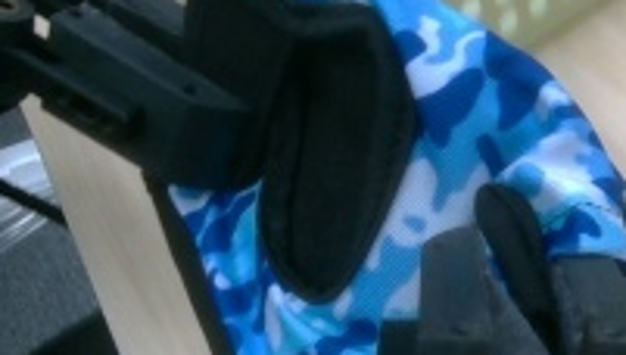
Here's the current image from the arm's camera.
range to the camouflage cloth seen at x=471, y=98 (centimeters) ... 9.3
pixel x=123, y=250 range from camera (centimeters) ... 29.6
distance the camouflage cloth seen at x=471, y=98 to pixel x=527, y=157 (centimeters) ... 1.2
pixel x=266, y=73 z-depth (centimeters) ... 12.2
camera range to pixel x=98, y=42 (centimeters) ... 14.0
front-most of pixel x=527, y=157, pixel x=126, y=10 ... pixel x=527, y=157
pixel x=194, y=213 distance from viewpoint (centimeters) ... 16.0
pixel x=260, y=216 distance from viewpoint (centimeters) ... 12.7
